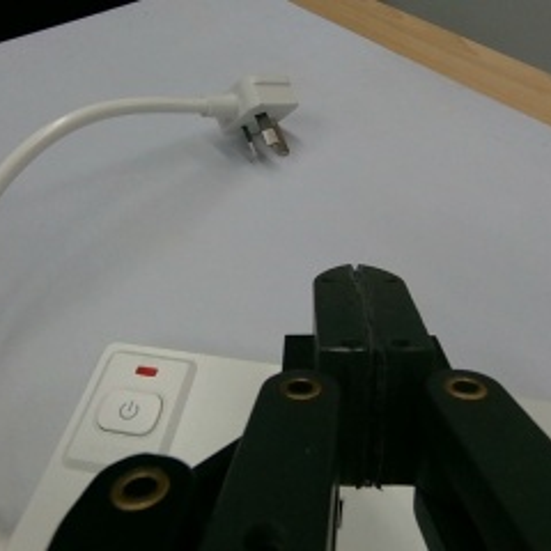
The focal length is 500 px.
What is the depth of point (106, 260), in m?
0.221
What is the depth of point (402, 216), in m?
0.239
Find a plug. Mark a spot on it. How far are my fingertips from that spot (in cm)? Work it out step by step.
Where the fingertips would meet: at (351, 304), depth ≈ 11.2 cm
Plug: at (255, 104), depth ≈ 24.4 cm
Forward = object depth − fingertip depth = 24.4 − 11.2 = 13.2 cm
Right of the fingertips ≈ -3.6 cm
Down from the fingertips ≈ -9.0 cm
Distance = √(forward² + right² + down²) = √(13.2² + (-3.6)² + (-9.0)²) = 16.4 cm
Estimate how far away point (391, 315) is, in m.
0.085
